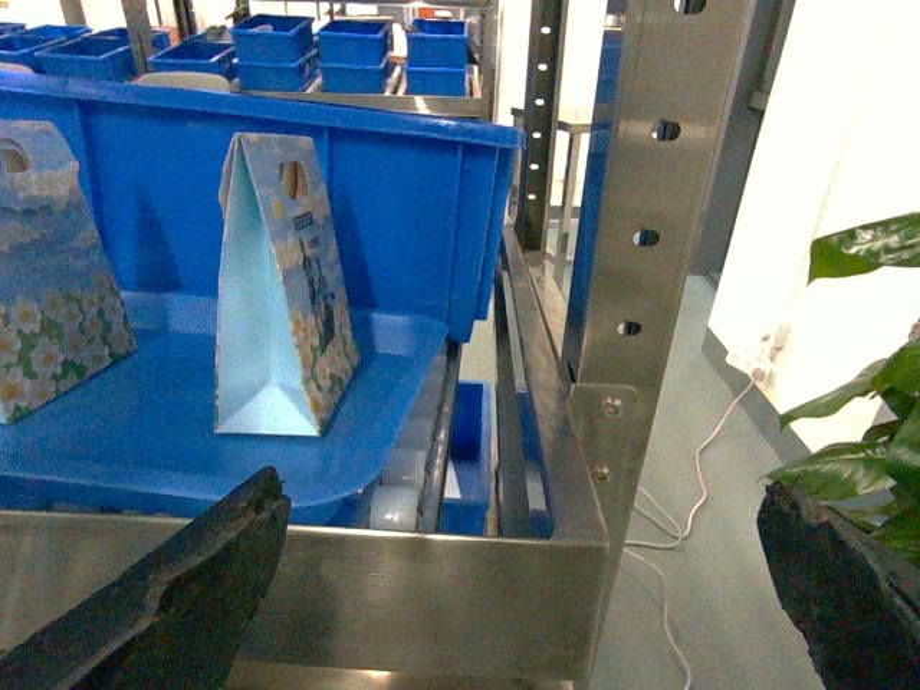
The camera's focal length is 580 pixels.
Q1. How far must I push the gripper forward so the fingertips line up with the gift bag seen at 285,341?
[A] 18.4cm
[B] 29.4cm
A1. A

